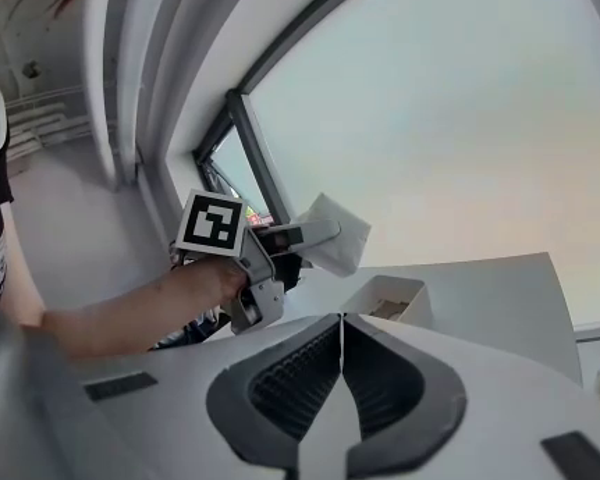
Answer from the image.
Compared with point (163,199), is point (469,281) closer to the camera?
A) No
B) Yes
B
Compared with point (361,214), is point (357,295) closer to the camera?
A) Yes
B) No
A
Compared with point (309,252), is point (238,31) closer to the camera?
A) No
B) Yes
A
What is the direct line distance between point (238,31) and point (309,252)?
A) 54.4 cm
B) 95.7 cm
B
How far away does point (158,230) sit from the point where this was shot?
A) 50.3 cm
B) 103.8 cm
C) 214.1 cm
D) 24.4 cm
C
